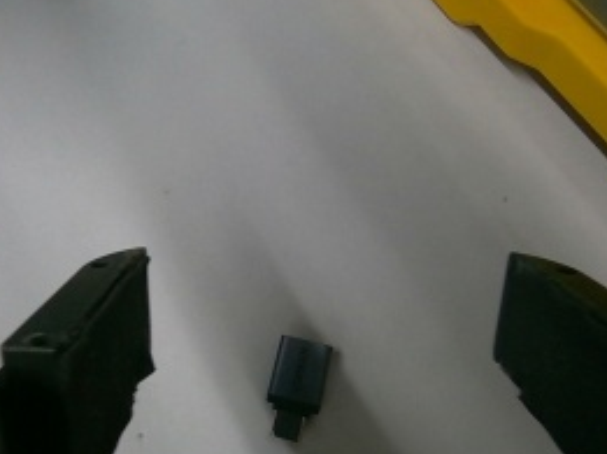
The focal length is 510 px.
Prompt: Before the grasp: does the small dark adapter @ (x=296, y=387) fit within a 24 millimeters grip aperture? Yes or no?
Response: yes

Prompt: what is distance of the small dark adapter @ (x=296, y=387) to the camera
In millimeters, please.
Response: 133 millimeters

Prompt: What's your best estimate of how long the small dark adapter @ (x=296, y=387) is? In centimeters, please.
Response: 2.6 centimeters

